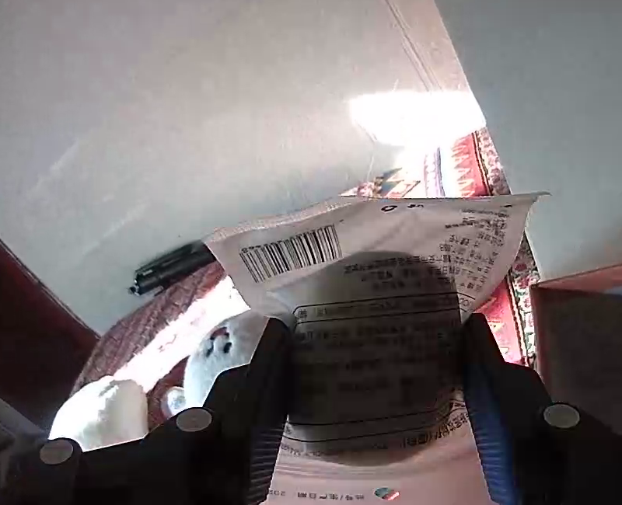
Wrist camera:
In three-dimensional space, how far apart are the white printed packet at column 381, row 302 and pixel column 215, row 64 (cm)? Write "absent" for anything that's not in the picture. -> roughly 67.8cm
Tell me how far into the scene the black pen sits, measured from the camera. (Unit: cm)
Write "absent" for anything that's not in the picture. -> roughly 93.5cm
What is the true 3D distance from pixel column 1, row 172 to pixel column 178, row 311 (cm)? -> roughly 55.4cm
